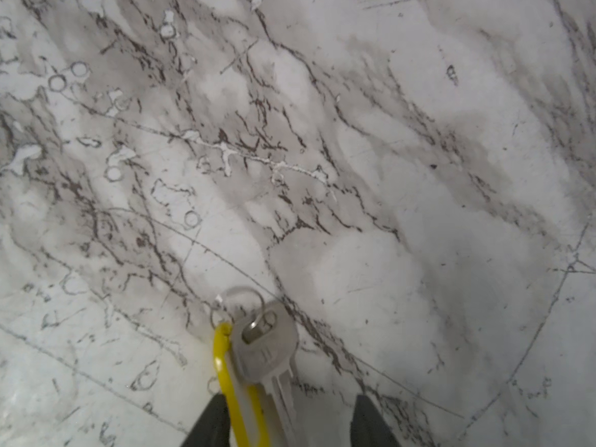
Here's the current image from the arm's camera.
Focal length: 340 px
Question: Sideways and up-down adjustment to point the claw at the yellow tag at (248, 422) in cm? Format: JSON Count left and down as positive.
Answer: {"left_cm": 1.3, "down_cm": 1.7}

Question: Still short of the yellow tag at (248, 422) after the jaws advance 2.4 cm straight ahead? Format: JSON
Answer: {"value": false}

